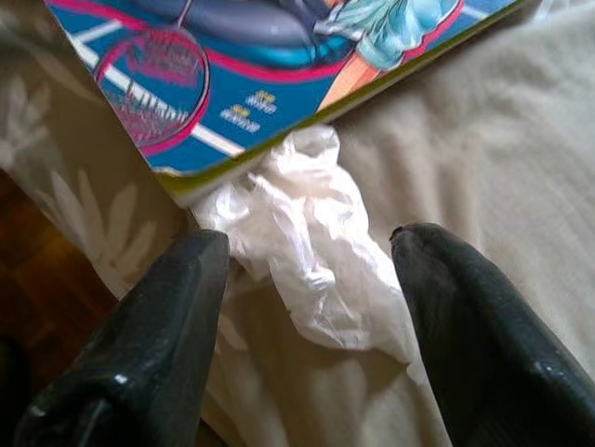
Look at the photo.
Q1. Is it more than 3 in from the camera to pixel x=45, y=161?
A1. Yes.

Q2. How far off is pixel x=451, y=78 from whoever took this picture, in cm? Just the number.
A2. 16.5

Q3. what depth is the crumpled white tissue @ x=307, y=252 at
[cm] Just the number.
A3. 12.3

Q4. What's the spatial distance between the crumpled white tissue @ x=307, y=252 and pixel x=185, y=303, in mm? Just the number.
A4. 64

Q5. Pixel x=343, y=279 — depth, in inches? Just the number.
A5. 5.1

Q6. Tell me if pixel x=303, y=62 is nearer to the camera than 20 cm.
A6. Yes.

